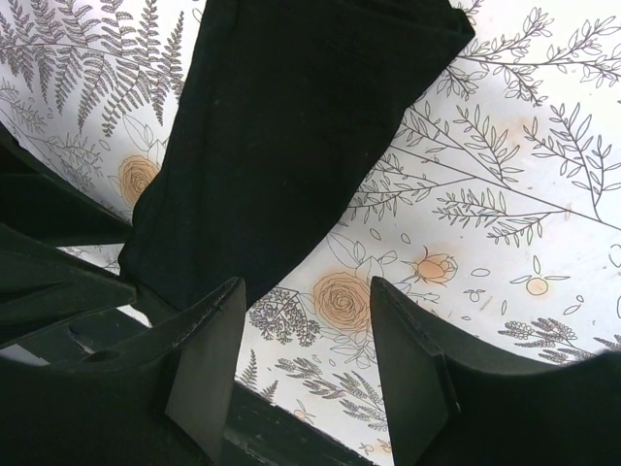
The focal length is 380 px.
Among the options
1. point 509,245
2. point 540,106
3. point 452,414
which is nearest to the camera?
point 452,414

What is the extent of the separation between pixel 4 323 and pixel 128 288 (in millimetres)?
56

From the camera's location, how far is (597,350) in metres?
0.180

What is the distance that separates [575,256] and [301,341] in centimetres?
15.6

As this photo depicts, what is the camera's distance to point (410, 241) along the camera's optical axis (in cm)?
19.3

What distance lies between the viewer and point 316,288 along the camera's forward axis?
0.736 ft

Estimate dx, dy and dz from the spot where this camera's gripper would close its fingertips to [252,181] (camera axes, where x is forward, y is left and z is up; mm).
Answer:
(46, 28, 48)

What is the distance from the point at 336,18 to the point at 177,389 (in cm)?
15.3

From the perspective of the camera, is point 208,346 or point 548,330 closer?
point 208,346

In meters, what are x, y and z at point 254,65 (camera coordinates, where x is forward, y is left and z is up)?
(0.179, 0.026, 0.081)

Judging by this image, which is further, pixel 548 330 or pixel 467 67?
pixel 548 330

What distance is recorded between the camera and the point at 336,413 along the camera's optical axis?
25.7cm

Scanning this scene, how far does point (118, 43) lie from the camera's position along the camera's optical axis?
21.1 cm

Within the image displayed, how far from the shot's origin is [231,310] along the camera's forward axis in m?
0.121

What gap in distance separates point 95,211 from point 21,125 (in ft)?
0.313

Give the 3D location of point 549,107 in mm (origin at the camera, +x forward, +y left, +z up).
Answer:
(152, -96, 52)

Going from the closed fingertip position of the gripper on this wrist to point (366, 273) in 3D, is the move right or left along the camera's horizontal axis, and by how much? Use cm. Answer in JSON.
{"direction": "right", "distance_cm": 3.2}

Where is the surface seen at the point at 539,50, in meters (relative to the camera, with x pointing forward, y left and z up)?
(0.146, -0.089, 0.072)

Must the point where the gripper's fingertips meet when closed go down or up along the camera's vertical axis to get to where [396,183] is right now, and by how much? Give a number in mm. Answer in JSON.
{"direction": "up", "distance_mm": 45}

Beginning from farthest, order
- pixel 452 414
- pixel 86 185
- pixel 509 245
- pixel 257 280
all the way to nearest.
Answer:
pixel 86 185
pixel 257 280
pixel 509 245
pixel 452 414

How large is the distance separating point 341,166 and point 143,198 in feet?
0.433

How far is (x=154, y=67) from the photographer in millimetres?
209

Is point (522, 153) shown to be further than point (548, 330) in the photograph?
No

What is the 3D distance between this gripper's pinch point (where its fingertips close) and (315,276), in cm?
7.2

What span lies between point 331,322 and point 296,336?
1.11 inches

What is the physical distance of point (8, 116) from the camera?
0.866ft

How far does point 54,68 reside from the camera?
0.766 feet
